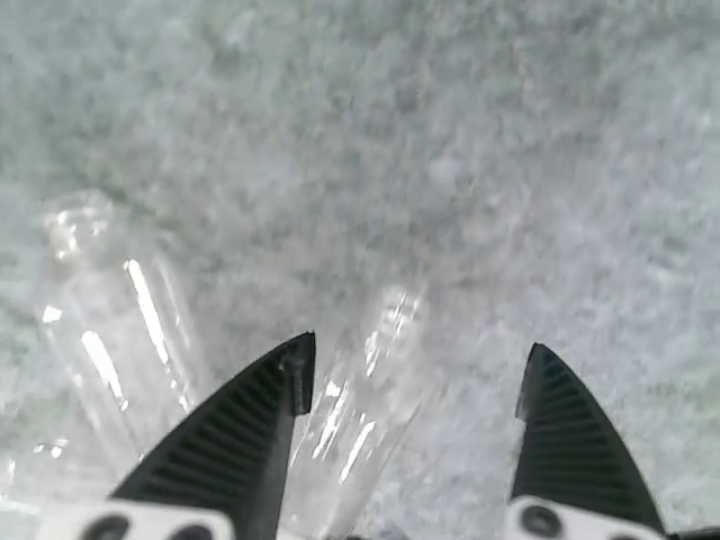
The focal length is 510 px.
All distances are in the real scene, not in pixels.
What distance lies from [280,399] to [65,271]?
0.119 metres

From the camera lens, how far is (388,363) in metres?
0.196

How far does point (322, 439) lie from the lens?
22.5cm

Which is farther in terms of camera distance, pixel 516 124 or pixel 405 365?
pixel 405 365

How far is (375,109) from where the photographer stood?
0.464 ft

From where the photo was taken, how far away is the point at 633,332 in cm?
17.7

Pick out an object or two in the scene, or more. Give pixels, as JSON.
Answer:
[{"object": "clear bottle", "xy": [371, 394]}]

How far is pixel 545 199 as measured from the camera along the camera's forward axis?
0.152 metres

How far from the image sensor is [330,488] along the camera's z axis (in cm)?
24.6

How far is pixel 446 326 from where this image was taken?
0.183 meters

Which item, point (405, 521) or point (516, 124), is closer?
point (516, 124)

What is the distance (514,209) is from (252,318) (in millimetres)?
100

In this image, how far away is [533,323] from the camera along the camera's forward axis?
178mm

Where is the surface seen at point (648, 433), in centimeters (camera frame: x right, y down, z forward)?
(11.6, 6.6, 20.4)

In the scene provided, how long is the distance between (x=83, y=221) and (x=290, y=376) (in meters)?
0.102

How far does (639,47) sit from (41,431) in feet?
0.917

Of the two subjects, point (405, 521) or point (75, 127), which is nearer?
point (75, 127)

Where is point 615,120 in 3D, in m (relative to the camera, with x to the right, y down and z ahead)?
(0.069, -0.039, 0.137)
